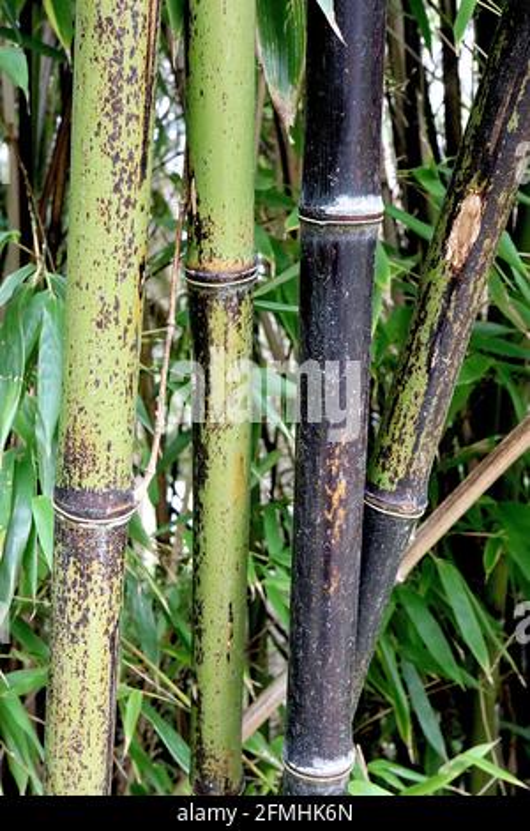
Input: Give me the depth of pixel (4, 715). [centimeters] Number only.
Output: 87.6
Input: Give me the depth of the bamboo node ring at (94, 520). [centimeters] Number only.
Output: 66.9
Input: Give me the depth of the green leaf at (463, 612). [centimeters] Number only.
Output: 95.9
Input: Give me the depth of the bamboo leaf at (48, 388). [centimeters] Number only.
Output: 75.7
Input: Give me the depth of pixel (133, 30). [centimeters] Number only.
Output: 62.6
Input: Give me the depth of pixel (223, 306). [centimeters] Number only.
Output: 69.8
